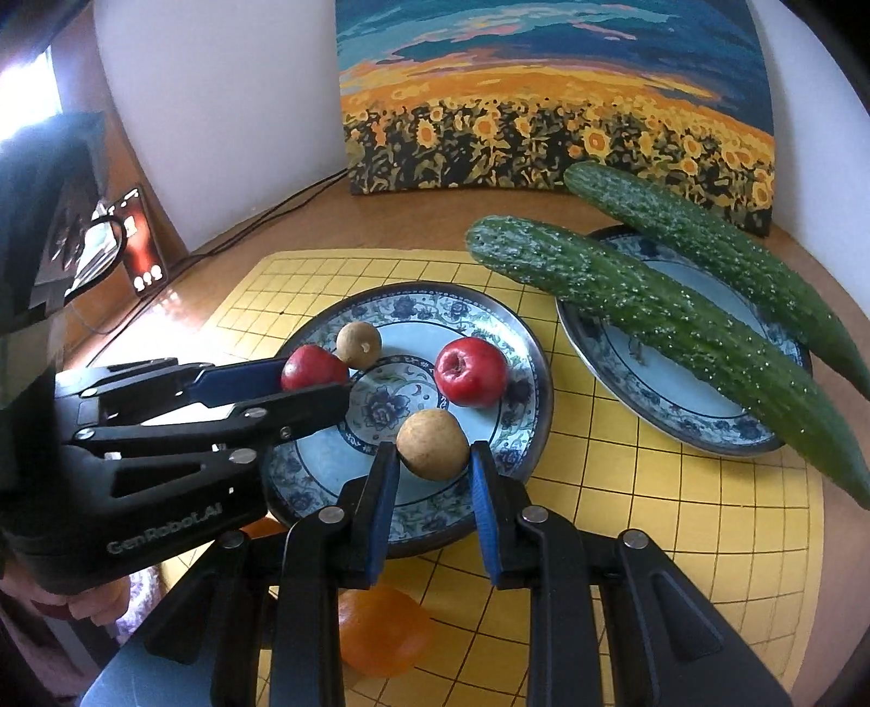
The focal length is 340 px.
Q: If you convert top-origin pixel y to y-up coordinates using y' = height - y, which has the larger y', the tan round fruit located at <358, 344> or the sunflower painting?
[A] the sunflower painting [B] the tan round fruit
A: A
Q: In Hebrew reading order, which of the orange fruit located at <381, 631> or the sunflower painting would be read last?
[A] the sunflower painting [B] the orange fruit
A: B
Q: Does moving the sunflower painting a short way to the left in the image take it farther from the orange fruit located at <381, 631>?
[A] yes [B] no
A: B
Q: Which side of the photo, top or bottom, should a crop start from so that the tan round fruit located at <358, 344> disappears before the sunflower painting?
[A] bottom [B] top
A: A
